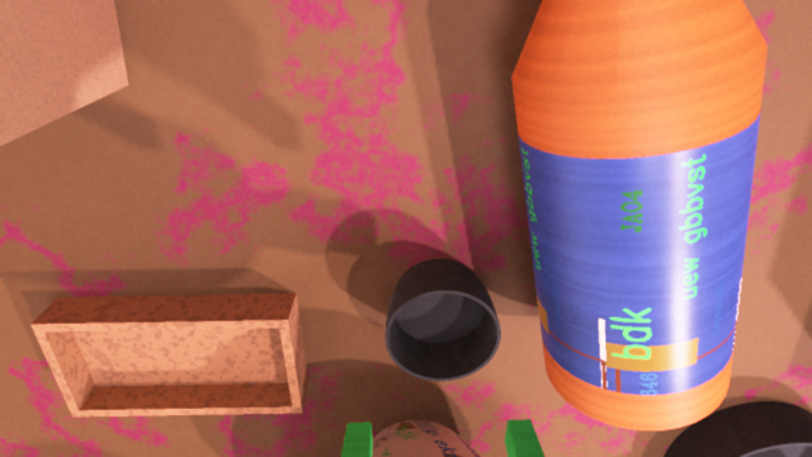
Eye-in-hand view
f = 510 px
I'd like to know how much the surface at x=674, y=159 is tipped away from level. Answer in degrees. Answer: roughly 2°
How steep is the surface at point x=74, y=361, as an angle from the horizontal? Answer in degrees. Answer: roughly 90°
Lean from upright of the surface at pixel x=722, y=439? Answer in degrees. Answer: roughly 1°
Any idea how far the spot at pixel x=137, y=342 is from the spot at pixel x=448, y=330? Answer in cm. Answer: roughly 12.5cm
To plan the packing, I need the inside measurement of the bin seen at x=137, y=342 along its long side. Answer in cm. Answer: roughly 8.6cm
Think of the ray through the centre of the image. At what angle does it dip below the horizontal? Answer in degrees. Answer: roughly 62°
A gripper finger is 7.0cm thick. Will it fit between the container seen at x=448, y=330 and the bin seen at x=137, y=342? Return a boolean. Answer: false
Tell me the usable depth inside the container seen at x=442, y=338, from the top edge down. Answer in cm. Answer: roughly 1.8cm
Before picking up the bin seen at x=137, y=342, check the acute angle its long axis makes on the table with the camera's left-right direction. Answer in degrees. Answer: roughly 1°
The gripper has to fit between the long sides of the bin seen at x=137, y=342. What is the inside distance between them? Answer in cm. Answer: roughly 4.0cm
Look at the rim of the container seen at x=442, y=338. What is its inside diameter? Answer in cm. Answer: roughly 3.8cm
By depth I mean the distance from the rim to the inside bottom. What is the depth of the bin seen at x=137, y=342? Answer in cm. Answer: roughly 1.3cm
